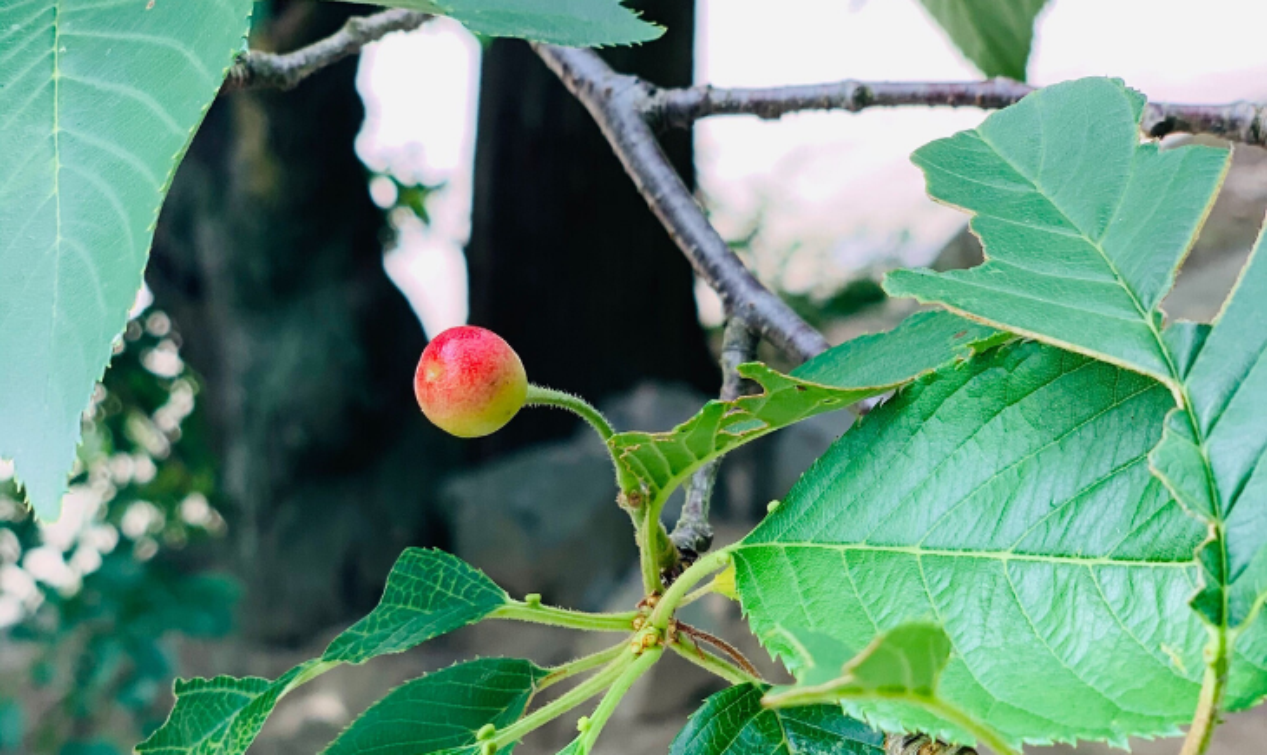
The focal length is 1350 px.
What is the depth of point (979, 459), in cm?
10.0
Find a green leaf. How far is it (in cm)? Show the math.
Pixel: (800, 396)
Edge pixels: (627, 466), (1002, 334)
Size in pixels = √((1002 - 627)² + (466 - 334)²) = 398 px
Real size ≈ 3.1 cm
Distance from the camera = focal length × real size / size in pixels = 1350 × 3.1 / 398 = 10.5 cm
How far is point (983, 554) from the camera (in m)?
0.097
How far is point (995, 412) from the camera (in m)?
0.101
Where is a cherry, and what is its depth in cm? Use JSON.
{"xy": [469, 382], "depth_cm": 11.1}
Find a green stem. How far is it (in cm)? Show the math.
Pixel: (566, 617)
Edge pixels: (493, 611), (632, 623)
Size in pixels = √((632 - 493)² + (623 - 611)²) = 140 px
Real size ≈ 1.3 cm
Distance from the camera = focal length × real size / size in pixels = 1350 × 1.3 / 140 = 12.5 cm
